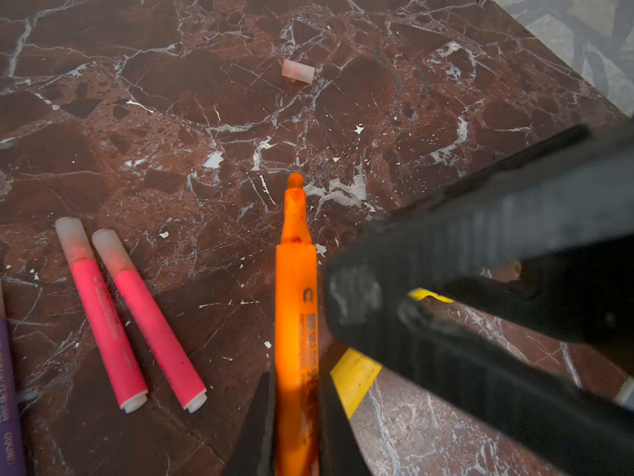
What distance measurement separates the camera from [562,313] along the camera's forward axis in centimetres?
9.7

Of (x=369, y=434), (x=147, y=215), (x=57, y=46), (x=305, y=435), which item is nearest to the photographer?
(x=305, y=435)

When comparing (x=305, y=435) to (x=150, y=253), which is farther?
(x=150, y=253)

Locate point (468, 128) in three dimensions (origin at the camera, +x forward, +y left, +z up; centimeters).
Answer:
(33.4, -18.0, 12.3)

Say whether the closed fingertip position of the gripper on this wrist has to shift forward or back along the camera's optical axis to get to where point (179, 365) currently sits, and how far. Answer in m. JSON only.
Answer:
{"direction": "forward", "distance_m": 0.069}

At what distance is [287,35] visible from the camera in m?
0.331

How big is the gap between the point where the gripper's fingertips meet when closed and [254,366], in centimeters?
10.2

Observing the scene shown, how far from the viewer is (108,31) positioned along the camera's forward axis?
0.272 m

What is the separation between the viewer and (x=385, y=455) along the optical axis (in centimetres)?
18.3

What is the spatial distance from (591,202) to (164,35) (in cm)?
38.6

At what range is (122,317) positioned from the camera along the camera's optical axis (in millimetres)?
176

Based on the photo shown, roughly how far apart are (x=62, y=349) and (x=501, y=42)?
629 millimetres

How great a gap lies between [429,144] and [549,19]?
43.0cm

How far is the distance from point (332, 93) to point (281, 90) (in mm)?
60

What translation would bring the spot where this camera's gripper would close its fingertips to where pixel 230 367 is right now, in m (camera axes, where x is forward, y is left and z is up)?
(0.086, 0.053, -0.033)

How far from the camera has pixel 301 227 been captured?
0.317 ft

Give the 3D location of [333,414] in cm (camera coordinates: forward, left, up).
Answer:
(7.0, -0.4, -4.3)

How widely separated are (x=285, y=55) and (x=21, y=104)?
0.861 ft

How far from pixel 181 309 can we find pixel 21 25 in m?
0.329

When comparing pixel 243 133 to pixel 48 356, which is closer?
pixel 48 356

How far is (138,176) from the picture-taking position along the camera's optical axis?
0.714 ft

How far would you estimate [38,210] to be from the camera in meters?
0.189

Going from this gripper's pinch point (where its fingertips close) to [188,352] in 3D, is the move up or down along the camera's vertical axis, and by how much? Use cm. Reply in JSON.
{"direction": "down", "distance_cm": 2.3}

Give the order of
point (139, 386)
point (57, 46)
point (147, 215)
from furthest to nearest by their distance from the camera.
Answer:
1. point (57, 46)
2. point (147, 215)
3. point (139, 386)

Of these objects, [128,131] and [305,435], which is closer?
[305,435]

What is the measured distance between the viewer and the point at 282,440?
0.212ft

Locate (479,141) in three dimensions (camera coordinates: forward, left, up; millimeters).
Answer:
(330, -190, 107)
